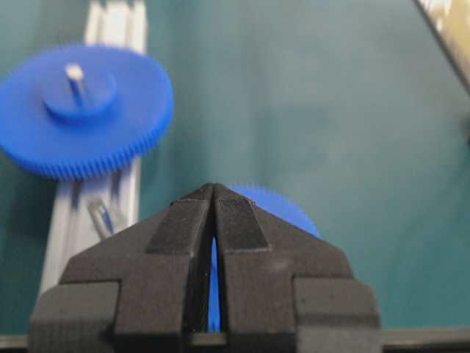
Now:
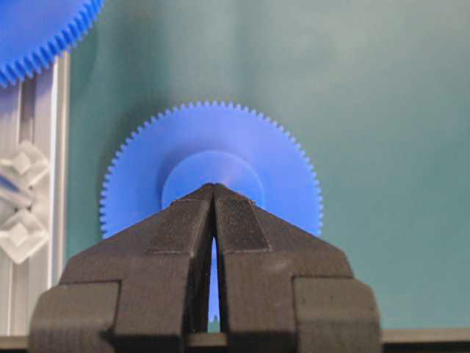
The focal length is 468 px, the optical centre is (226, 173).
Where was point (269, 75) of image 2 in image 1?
[279, 168]
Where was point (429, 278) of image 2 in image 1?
[416, 302]
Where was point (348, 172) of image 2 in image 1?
[343, 229]
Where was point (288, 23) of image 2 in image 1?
[290, 135]
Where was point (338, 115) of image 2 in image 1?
[332, 192]
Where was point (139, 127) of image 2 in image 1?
hidden
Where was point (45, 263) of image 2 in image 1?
hidden
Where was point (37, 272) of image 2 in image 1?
hidden
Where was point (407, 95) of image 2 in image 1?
[382, 177]
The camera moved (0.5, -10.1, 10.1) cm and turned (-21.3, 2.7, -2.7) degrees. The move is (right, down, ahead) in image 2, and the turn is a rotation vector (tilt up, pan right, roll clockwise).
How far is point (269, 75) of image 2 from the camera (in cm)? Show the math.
Same point in image 1: (279, 168)
Lens distortion: small
Without the rotation = (279, 168) rotated by (21.3, -2.7, 2.7) degrees = (264, -13)
Shift in y = -13 − 75 = -88 px
Pixels from centre = -13 − 173 = -186 px
Depth = (focal length × move down − pixels from centre × move ahead) ÷ shift = (468 × (-10.1) − (-186) × 10.1) ÷ (-88) = (-4726.8 − (-1878.6)) ÷ (-88) = -2848.2 ÷ (-88) = 32.4 cm
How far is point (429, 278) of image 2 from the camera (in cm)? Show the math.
Same point in image 1: (416, 302)
Lens distortion: small
Without the rotation = (416, 302) rotated by (21.3, -2.7, 2.7) degrees = (383, 132)
Shift in y = 132 − 278 = -146 px
Pixels from centre = 132 − 173 = -41 px
Depth = (focal length × move down − pixels from centre × move ahead) ÷ shift = (468 × (-10.1) − (-41) × 10.1) ÷ (-146) = (-4726.8 − (-414.1)) ÷ (-146) = -4312.7 ÷ (-146) = 29.5 cm
